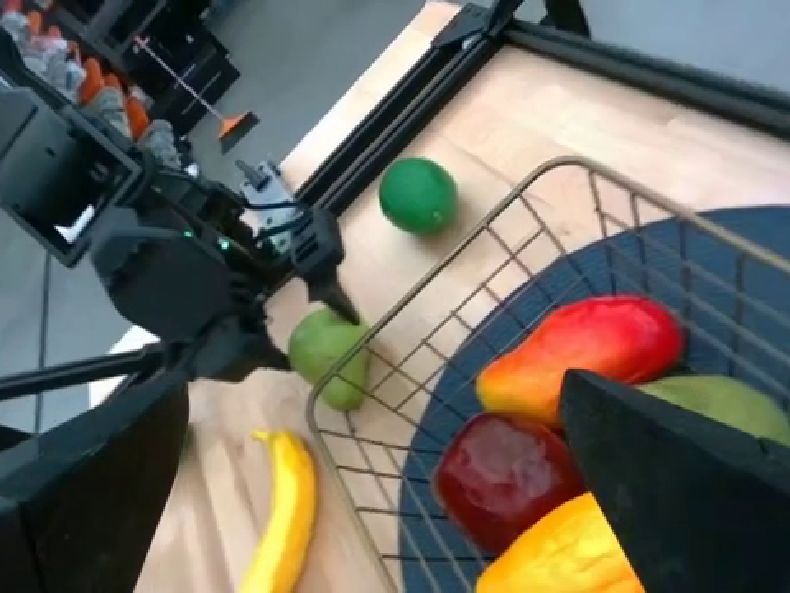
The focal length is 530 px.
[request] If a card slides sideways across the lens and the green pear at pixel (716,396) is still visible after the green fruit at pixel (415,190) is hidden, which side did the card come from, right or left?
[1] left
[2] right
[reply] [1] left
[request] From the camera's view, the space between the green fruit at pixel (415,190) and the green pear lies on which side of the green fruit at pixel (415,190), left or right?
[1] left
[2] right
[reply] [2] right
[request] In image coordinates where y increases downward, which object has the bigger y value: the green pear or the green fruit at pixel (415,190)?
[1] the green fruit
[2] the green pear
[reply] [2] the green pear
[request] Compared with the green pear, does the green fruit at pixel (415,190) have more room between it and the photo's top edge?
[1] yes
[2] no
[reply] [2] no
